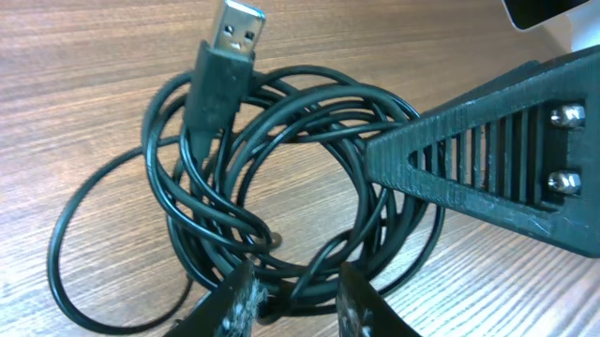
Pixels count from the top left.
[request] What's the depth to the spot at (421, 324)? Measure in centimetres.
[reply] approximately 27.0 centimetres
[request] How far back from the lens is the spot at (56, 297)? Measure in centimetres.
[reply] approximately 19.7 centimetres
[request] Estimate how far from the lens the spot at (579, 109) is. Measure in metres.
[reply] approximately 0.090 metres
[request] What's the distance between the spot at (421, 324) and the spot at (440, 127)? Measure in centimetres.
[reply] approximately 23.6 centimetres
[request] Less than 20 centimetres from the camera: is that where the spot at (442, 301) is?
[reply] nope
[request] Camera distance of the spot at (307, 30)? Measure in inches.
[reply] approximately 15.0 inches
